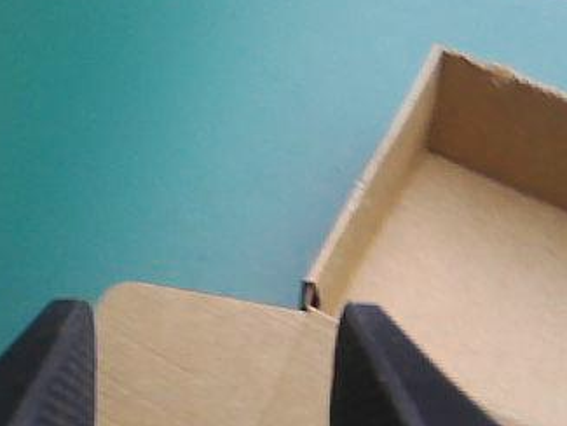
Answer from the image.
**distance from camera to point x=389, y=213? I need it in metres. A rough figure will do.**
0.57 metres

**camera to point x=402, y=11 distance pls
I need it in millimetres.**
661 millimetres

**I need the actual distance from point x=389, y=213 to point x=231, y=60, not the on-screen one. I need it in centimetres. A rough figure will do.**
16 centimetres

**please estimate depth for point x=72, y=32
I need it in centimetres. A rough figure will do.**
63 centimetres

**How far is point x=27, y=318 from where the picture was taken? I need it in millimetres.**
516 millimetres

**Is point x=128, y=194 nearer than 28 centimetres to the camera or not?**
no

